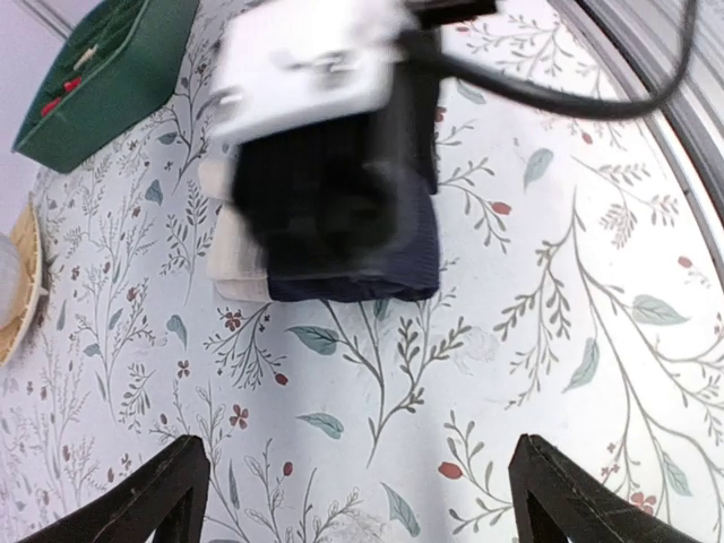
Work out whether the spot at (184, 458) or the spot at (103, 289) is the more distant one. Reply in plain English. The spot at (103, 289) is deeper.
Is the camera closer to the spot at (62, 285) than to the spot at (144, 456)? No
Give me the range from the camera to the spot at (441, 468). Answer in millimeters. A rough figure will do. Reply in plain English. The camera is 160 millimeters from the spot at (441, 468).
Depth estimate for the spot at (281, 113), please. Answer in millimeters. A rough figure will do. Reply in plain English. It's about 66 millimeters away.
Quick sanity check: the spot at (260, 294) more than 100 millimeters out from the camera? Yes
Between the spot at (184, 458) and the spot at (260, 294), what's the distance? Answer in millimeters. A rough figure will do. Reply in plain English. It's about 141 millimeters.
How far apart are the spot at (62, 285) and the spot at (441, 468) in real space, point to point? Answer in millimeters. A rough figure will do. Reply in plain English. It's about 379 millimeters.
